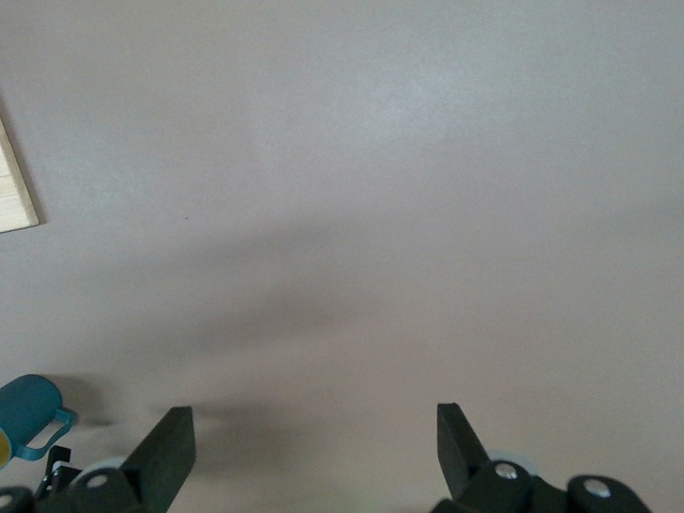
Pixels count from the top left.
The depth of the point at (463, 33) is 47.1 cm.
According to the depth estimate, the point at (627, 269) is 53.6 cm from the camera.
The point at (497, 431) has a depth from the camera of 59.0 cm.
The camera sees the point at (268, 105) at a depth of 48.8 cm.
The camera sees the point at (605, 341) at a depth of 55.9 cm.
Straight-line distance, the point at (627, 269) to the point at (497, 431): 28.3 cm.
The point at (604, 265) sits 53.4 cm from the camera.
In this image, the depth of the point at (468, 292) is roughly 54.2 cm.
